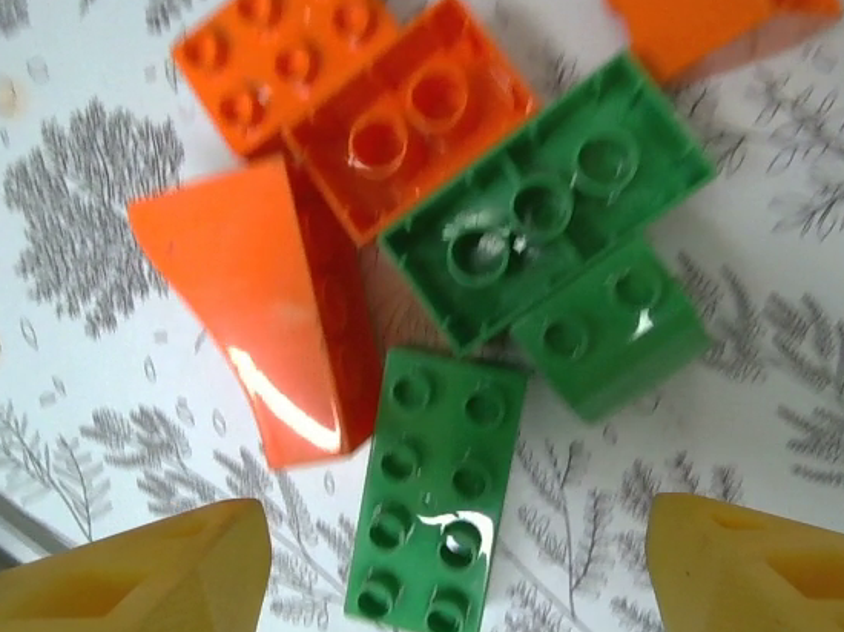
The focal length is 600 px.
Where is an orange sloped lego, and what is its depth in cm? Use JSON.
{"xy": [247, 243], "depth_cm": 12.5}
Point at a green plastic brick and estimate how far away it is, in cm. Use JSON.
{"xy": [448, 411], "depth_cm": 12.9}
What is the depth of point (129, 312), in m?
0.165
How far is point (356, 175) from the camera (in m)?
0.132
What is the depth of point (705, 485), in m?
0.140
